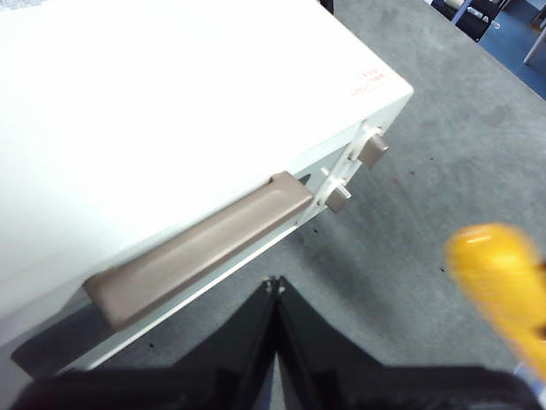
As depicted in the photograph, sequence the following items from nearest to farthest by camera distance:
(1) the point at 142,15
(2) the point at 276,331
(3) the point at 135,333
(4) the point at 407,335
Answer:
(2) the point at 276,331 → (1) the point at 142,15 → (3) the point at 135,333 → (4) the point at 407,335

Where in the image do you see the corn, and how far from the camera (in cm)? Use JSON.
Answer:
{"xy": [509, 288], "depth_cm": 22.8}

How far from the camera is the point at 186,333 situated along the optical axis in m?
0.372

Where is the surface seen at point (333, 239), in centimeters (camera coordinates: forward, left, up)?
(47.2, -7.0, -4.1)

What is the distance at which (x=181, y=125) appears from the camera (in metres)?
0.240

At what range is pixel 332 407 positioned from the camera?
57 millimetres

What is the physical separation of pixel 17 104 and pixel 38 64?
0.111 feet

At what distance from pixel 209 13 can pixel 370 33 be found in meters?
0.519

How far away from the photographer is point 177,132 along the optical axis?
23.6 centimetres

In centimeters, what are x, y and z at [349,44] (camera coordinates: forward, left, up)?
(33.2, -6.3, 13.1)

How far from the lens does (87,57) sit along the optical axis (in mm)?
251

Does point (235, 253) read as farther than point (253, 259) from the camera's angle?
No

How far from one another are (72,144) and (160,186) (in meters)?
0.051

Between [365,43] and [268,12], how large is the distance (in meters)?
0.449

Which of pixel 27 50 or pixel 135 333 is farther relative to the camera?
pixel 135 333

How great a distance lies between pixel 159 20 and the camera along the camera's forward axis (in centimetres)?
28.8

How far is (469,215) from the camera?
555 mm

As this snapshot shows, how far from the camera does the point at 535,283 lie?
225 millimetres
